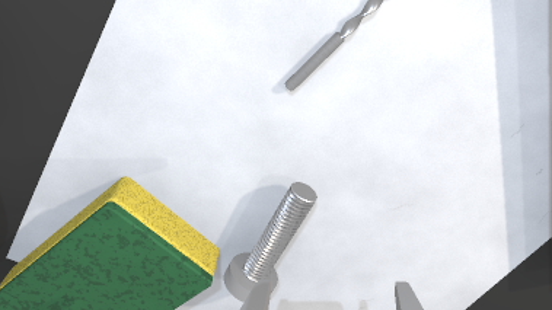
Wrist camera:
From the wrist cam's viewpoint, getting the tool on the drill bit means going up.
Distance from the claw tips to the bolt is estimated at 0.113 m.
The left/right gap between the gripper fingers and the drill bit measures 0.005 m right.
Ignoring sideways offset, the sponge at <108, 272> is ahead of the fingertips along the approach axis by 0.078 m.
The off-center distance of the sponge at <108, 272> from the gripper centerline is 0.122 m left.
